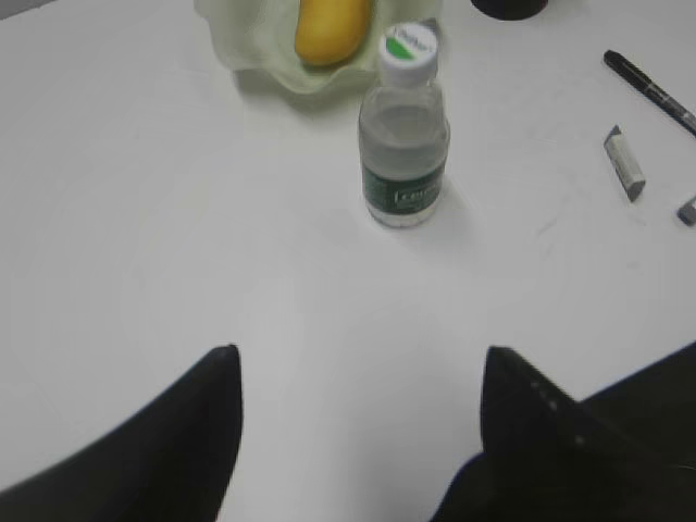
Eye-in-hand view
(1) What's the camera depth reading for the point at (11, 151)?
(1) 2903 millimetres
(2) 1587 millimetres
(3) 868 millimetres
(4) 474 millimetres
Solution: (4) 474 millimetres
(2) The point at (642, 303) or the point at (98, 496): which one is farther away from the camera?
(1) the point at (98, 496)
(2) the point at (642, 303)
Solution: (2) the point at (642, 303)
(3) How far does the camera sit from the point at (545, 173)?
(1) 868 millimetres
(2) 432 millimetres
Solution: (2) 432 millimetres
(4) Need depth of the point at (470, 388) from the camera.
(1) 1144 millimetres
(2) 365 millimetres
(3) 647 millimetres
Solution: (2) 365 millimetres
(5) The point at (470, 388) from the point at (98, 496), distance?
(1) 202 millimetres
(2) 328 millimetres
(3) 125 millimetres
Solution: (2) 328 millimetres
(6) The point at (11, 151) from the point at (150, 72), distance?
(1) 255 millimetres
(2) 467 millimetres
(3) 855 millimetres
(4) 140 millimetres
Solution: (4) 140 millimetres
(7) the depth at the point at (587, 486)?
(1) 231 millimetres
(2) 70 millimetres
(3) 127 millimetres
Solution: (2) 70 millimetres
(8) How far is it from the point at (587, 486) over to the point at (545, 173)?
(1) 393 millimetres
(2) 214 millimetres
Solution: (1) 393 millimetres
